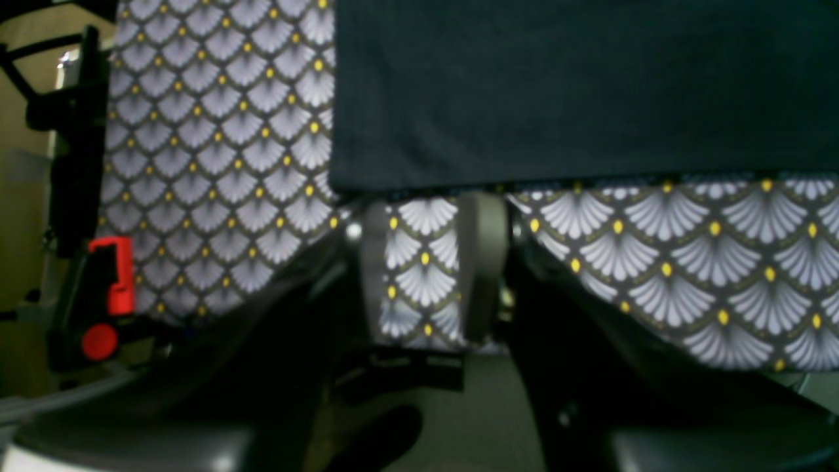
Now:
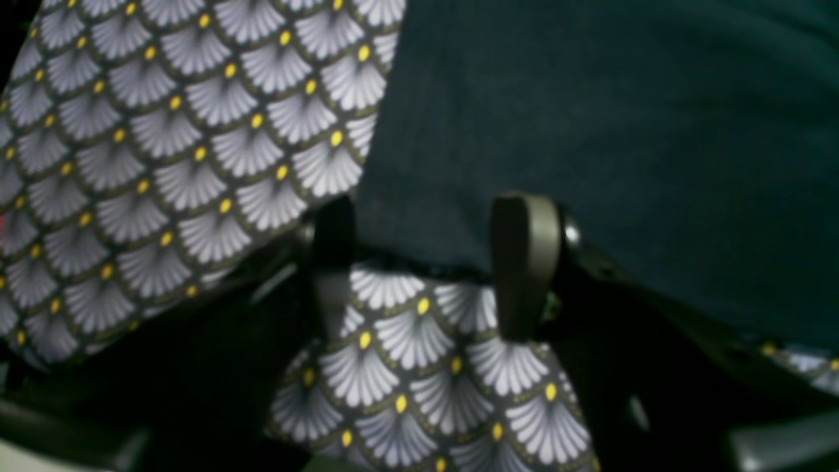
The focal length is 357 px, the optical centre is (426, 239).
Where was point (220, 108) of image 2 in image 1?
[243, 131]
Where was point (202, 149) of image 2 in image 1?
[238, 161]
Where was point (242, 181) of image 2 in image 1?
[265, 173]
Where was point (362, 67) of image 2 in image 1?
[320, 75]
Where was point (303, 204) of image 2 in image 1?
[303, 177]
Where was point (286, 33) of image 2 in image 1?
[269, 69]
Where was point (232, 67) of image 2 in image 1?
[243, 103]
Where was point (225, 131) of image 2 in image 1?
[249, 145]
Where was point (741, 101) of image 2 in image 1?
out of view
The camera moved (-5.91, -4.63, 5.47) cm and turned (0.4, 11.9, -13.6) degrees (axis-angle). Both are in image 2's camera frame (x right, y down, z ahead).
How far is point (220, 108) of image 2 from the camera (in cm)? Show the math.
In image 1: (243, 131)
Lens distortion: small
Without the rotation = (243, 131) rotated by (-0.4, -11.9, 13.6) degrees = (175, 65)
Disparity in x = 175 - 220 = -45 px
Pixels from centre = 175 - 426 = -251 px
Depth = (focal length * move right - pixels from centre * move ahead) / disparity = (357 * (-5.91) - (-251) * 5.47) / (-45) = (-2109.87 - (-1372.97)) / (-45) = -736.9 / (-45) = 16.4 cm
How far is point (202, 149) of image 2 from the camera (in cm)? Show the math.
In image 1: (238, 161)
Lens distortion: small
Without the rotation = (238, 161) rotated by (-0.4, -11.9, 13.6) degrees = (160, 95)
Disparity in y = 95 - 149 = -54 px
Pixels from centre = 95 - 239 = -144 px
Depth = (focal length * move down - pixels from centre * move ahead) / disparity = (357 * (-4.63) - (-144) * 5.47) / (-54) = (-1652.91 - (-787.68)) / (-54) = -865.23 / (-54) = 16.0 cm
